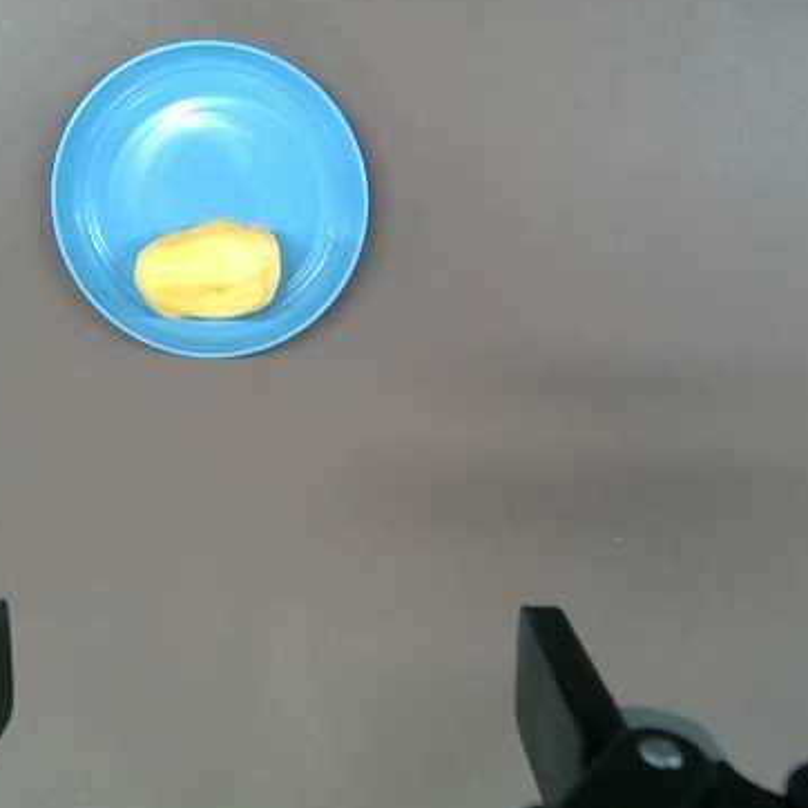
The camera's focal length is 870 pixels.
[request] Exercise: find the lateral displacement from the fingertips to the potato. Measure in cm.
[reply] left 5.8
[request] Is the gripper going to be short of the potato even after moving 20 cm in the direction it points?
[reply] yes
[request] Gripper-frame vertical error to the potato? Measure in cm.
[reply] up 4.2
